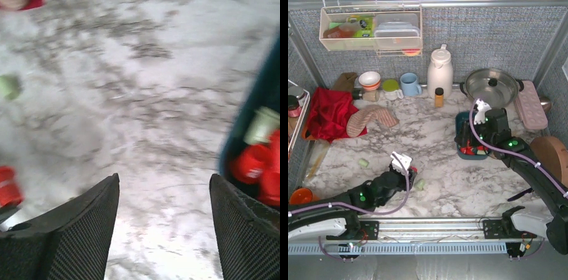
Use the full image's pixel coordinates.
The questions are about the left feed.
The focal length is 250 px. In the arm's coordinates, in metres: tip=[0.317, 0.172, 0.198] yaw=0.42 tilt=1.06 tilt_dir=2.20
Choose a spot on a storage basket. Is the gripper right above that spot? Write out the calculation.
Storage basket: pixel (264, 88)
Where the gripper would land: (213, 185)
Error right in the picture ≈ 0.067 m
Error up in the picture ≈ 0.107 m
Picture right, in the arm's axes = (cos(yaw), sin(yaw)) = (cos(0.42), sin(0.42)) = (0.913, 0.408)
Picture up, in the arm's axes = (-sin(yaw), cos(yaw)) = (-0.408, 0.913)
Move = error right * picture right + error up * picture up = 0.067 * (0.913, 0.408) + 0.107 * (-0.408, 0.913) = (0.018, 0.125) m
Target = tip + move = (0.317, 0.172) + (0.018, 0.125) = (0.335, 0.297) m
Distance to move = sqrt(0.018^2 + 0.125^2) = 0.126 m
Lined up (within 0.02 m)? 0.126 >= 0.02, so no
